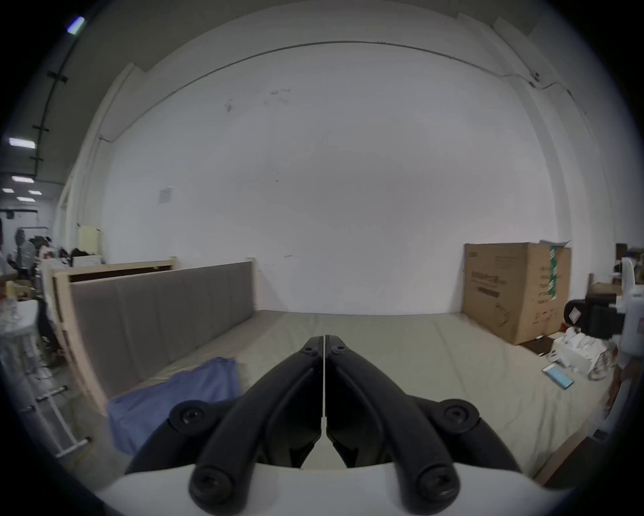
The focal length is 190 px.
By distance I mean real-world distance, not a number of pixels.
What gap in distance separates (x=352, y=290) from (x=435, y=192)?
91.8cm

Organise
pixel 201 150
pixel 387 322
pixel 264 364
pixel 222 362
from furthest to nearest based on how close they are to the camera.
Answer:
pixel 201 150
pixel 387 322
pixel 264 364
pixel 222 362

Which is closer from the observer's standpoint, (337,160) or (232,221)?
(337,160)

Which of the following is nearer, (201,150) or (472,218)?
(472,218)

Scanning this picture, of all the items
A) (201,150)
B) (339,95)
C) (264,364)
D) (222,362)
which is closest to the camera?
(222,362)

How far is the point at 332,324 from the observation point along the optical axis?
108.4 centimetres

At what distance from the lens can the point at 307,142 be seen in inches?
49.58

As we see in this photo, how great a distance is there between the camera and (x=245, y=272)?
1193 mm

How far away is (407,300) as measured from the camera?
1212 mm

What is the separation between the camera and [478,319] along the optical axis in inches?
35.67

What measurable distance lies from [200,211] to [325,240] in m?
1.114

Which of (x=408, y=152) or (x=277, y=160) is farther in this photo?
(x=277, y=160)

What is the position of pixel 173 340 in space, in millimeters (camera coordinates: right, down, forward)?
(-588, 323, 562)

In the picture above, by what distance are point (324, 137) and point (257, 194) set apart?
2.172 ft

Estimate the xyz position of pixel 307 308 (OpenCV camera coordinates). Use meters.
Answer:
(-0.107, 0.348, 1.312)

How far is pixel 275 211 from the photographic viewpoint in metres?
1.315

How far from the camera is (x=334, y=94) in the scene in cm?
121.3

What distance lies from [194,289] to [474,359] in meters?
1.229

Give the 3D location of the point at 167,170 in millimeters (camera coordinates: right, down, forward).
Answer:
(-1643, -933, 1445)

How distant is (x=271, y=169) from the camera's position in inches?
51.34

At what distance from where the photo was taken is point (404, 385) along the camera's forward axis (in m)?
0.493

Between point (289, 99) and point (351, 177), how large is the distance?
955mm

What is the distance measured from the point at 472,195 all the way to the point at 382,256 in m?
0.876
